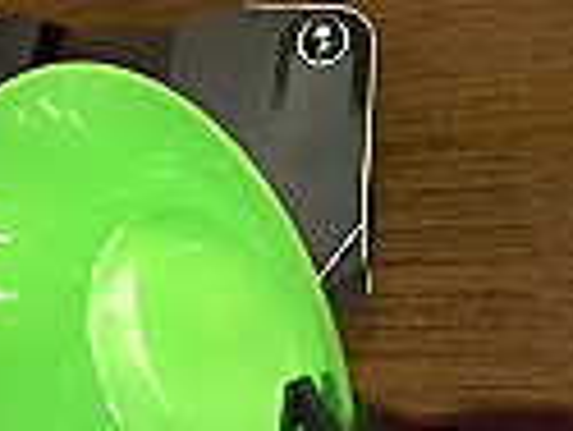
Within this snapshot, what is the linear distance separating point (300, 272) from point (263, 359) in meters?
0.057

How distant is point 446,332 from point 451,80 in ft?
1.364

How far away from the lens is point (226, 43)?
18.26 inches

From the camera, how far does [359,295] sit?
1.522 ft

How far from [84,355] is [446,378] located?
63.7cm

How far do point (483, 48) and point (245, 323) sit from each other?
0.693 m

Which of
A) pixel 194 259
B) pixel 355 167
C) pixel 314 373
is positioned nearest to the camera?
pixel 314 373

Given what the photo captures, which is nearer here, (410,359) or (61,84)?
(61,84)

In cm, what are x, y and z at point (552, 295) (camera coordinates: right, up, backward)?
(38.6, -11.8, -63.5)

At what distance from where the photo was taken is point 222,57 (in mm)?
462

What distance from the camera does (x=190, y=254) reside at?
0.167 metres

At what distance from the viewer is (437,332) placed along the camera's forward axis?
2.204 feet

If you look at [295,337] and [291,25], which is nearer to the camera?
[295,337]

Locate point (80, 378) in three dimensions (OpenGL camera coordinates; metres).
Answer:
(-0.089, -0.071, -0.173)

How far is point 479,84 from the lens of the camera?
28.03 inches

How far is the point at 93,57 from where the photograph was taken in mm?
538

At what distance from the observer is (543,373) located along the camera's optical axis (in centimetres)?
64.6

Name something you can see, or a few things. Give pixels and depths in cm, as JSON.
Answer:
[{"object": "lime green bowl", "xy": [112, 259], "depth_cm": 17.7}]
